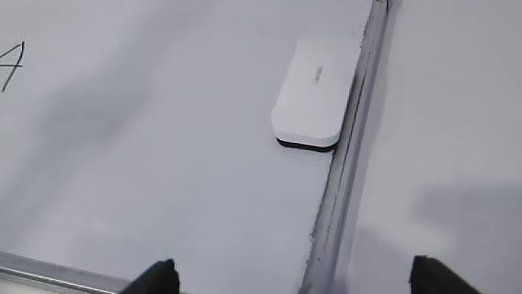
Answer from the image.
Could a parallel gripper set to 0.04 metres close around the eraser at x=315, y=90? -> no
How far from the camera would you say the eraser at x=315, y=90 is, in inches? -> 15.8 inches
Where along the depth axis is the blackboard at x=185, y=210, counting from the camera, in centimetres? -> 36.9 centimetres
